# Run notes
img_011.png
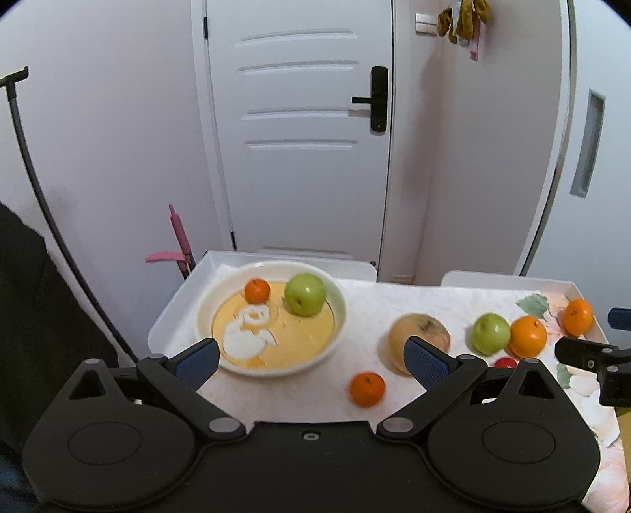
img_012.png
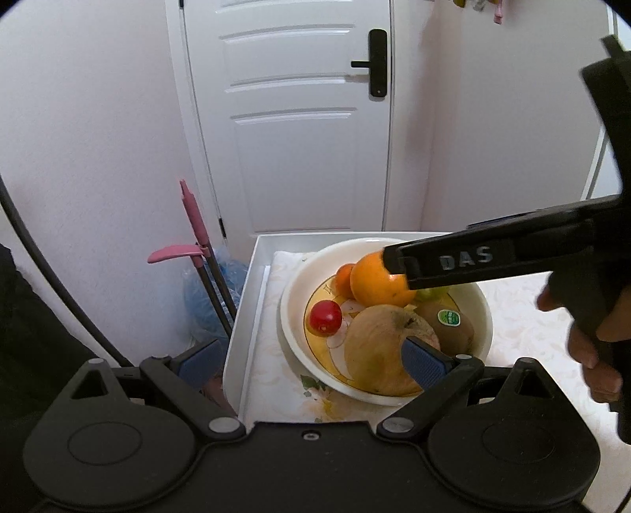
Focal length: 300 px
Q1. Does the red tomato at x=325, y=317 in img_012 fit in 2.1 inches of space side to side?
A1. Yes.

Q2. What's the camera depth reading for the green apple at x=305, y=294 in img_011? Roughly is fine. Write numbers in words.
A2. Fourteen inches.

